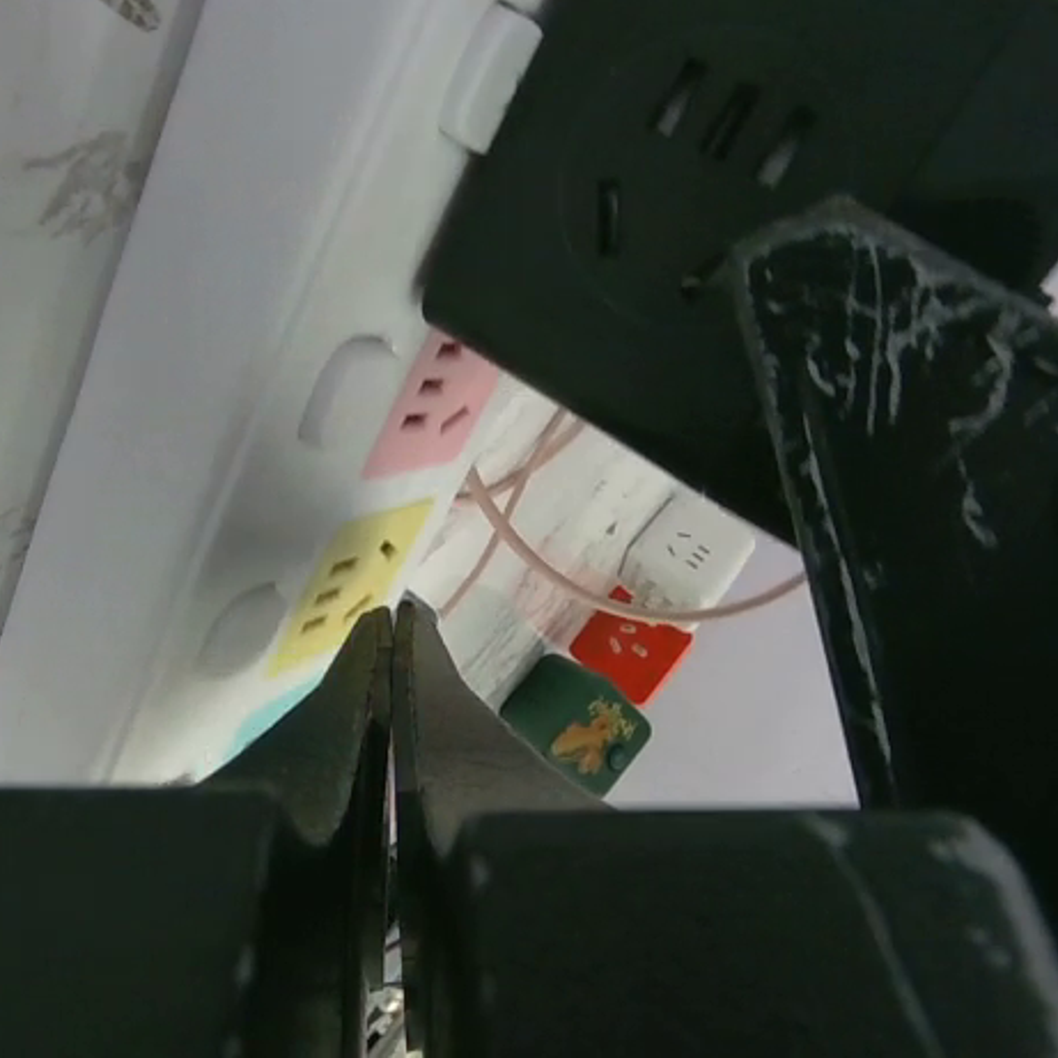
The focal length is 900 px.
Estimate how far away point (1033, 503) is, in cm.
8.1
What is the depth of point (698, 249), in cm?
10.2
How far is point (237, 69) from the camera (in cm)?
10.1
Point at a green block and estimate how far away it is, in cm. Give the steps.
Location: (563, 708)
Edges: (526, 678), (629, 763)
Size in pixels = √((629 − 526)² + (763 − 678)²) = 134 px
Physical size ≈ 7.4 cm
Depth = focal length × physical size ÷ size in pixels = 900 × 7.4 ÷ 134 = 49.7 cm
